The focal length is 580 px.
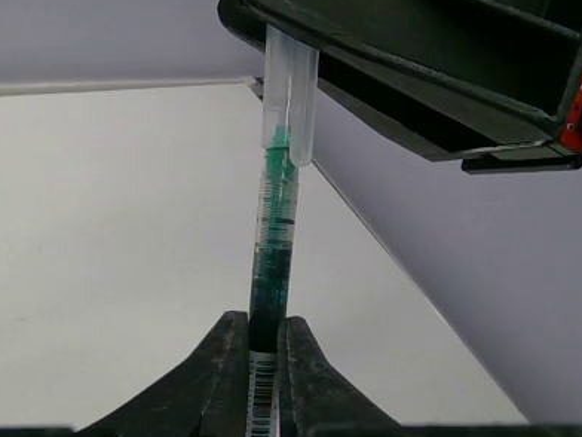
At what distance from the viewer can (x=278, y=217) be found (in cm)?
14.8

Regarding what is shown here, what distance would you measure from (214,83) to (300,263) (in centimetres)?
30.8

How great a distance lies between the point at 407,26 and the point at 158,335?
0.408m

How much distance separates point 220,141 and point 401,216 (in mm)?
266

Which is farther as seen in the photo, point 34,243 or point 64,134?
point 64,134

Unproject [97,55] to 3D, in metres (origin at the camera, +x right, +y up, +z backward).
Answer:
(-0.219, 0.183, -0.667)

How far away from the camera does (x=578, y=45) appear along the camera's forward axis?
14.3 centimetres

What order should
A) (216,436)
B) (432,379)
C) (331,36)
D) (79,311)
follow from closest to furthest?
(216,436) < (331,36) < (79,311) < (432,379)

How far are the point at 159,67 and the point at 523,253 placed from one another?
19.94 inches

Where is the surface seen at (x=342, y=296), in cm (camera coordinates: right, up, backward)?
(5.8, -8.9, -65.7)

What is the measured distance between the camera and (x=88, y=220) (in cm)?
54.1

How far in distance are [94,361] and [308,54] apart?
0.375m

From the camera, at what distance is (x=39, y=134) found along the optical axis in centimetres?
58.2

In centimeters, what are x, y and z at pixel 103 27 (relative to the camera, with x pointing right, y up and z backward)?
(-20.4, 20.6, -64.3)

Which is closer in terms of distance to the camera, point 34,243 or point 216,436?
point 216,436

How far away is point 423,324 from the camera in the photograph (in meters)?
0.702

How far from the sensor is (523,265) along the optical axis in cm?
70.5

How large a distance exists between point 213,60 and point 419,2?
68.2 centimetres

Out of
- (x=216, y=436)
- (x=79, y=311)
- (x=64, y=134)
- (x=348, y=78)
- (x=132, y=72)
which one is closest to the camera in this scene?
(x=216, y=436)

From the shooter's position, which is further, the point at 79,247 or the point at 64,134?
the point at 64,134

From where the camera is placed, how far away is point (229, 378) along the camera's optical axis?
0.323ft

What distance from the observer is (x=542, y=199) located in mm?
680

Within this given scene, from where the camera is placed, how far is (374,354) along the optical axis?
62.1cm
